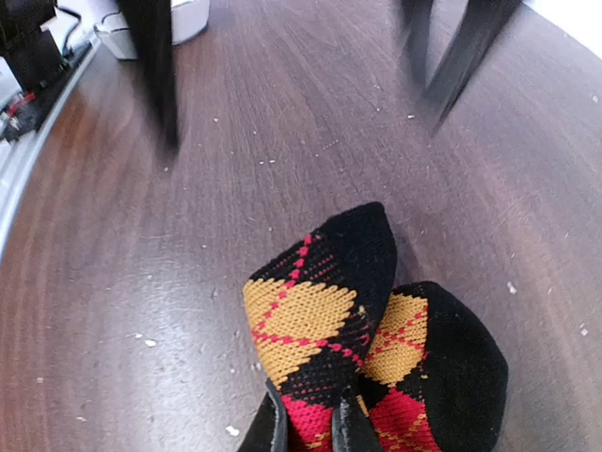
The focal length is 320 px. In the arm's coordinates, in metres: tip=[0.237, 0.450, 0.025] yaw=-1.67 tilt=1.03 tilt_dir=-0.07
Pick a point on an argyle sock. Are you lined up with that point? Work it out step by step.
Argyle sock: pixel (316, 301)
Spot straight below the gripper: (310, 394)
Offset right in the picture ≈ 0.004 m
Offset up in the picture ≈ 0.021 m
Picture right, in the arm's axes = (cos(yaw), sin(yaw)) = (cos(-1.67), sin(-1.67)) = (-0.099, -0.995)
Picture up, in the arm's axes = (-sin(yaw), cos(yaw)) = (0.995, -0.099)
Move = offset right × picture right + offset up × picture up = 0.004 × (-0.099, -0.995) + 0.021 × (0.995, -0.099) = (0.020, -0.006) m
Goal = tip + move = (0.237, 0.450) + (0.020, -0.006) = (0.257, 0.444) m
Length of the move = √(0.020² + (-0.006)²) = 0.021 m
Lined up (within 0.02 m)? 0.021 ≥ 0.02, so no
